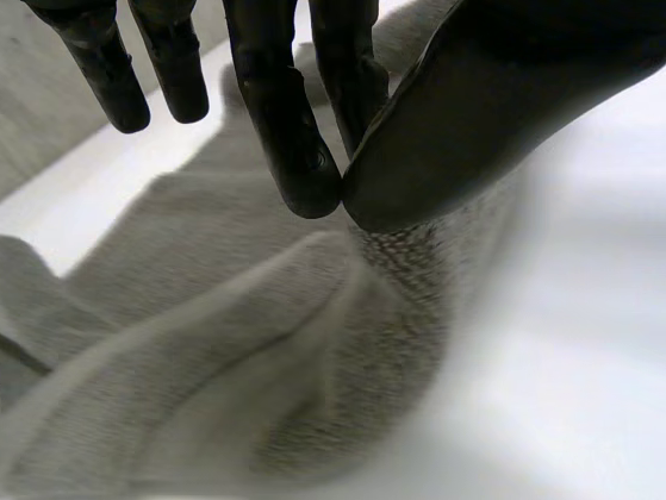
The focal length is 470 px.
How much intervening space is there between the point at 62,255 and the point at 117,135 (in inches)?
11.74

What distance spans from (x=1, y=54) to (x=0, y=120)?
8.5cm

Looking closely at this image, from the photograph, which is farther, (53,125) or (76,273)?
(53,125)

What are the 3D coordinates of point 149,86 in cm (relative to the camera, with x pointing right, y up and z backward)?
(-30.0, 26.8, -75.8)

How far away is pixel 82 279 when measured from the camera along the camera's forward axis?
363 mm

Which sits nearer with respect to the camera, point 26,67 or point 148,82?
point 26,67

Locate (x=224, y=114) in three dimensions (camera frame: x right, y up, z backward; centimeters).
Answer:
(-12.6, 15.7, -54.0)

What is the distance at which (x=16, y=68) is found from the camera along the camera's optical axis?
2.016 ft

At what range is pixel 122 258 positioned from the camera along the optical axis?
360 millimetres

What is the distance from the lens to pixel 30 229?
1.621 feet

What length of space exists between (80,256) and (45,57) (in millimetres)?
409

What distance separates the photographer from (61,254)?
41.6cm

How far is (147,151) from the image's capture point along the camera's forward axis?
538 millimetres

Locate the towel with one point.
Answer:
(219, 356)

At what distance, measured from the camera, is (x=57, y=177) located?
606mm

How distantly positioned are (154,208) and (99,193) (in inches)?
4.99

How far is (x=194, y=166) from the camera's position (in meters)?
0.452
